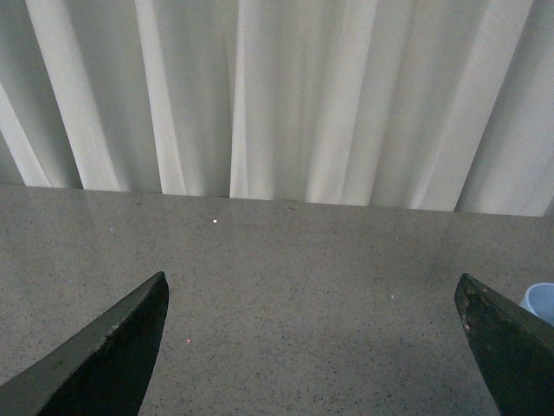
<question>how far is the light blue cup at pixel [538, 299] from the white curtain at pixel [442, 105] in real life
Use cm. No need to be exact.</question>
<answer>around 33cm</answer>
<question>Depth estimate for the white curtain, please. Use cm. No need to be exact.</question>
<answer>around 55cm</answer>
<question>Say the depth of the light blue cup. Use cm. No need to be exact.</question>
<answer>around 35cm</answer>
